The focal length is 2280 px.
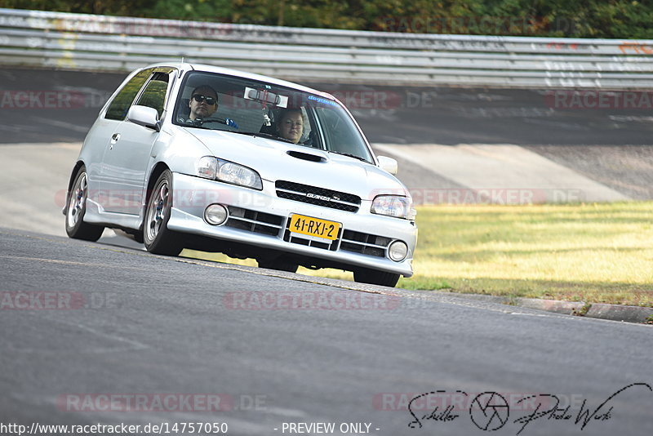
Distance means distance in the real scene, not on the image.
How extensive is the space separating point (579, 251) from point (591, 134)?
1481 centimetres

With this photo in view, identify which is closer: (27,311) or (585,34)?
(27,311)

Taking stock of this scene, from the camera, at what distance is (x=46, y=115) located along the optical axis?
1539 inches

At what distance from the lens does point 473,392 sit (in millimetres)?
9320

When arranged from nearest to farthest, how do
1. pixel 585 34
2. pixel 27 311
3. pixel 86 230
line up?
pixel 27 311, pixel 86 230, pixel 585 34

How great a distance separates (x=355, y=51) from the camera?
46.4 m

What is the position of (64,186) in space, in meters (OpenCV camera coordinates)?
(-3.69, -0.44, 32.03)

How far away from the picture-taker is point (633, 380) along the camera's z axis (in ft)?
34.1

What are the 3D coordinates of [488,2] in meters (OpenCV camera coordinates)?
(4.15, -5.53, 58.28)

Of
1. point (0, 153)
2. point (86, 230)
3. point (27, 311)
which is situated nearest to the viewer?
point (27, 311)

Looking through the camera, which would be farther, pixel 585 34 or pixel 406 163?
pixel 585 34

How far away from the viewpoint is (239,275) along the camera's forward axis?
16062 mm

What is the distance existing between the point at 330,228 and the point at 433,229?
17420mm

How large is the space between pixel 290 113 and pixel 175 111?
1.29 metres

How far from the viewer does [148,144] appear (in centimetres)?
1895

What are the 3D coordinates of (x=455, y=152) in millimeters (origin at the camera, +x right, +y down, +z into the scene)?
(2305, -1171, 40531)

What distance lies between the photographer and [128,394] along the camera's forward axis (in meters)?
8.45

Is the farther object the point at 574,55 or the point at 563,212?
the point at 574,55

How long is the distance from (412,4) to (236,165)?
129 feet

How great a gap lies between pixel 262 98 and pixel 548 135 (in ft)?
81.1

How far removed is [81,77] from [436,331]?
3207cm

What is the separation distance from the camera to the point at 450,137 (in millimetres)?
42156

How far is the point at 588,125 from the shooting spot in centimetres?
4591
